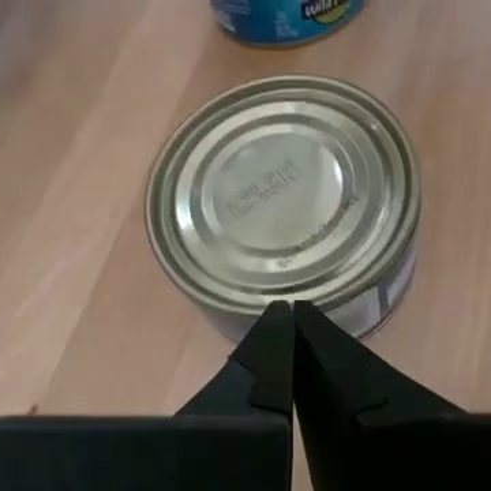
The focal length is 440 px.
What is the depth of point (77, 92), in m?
0.226
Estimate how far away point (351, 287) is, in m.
0.111
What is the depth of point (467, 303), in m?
0.142
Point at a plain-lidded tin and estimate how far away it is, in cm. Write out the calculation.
Pixel: (284, 195)
Edges: (146, 210), (419, 204)
Apparent span = √((419 − 146)² + (210 − 204)²) = 273 px
True span ≈ 7.5 cm
Depth = focal length × true span ÷ apparent span = 440 × 7.5 ÷ 273 = 12.1 cm
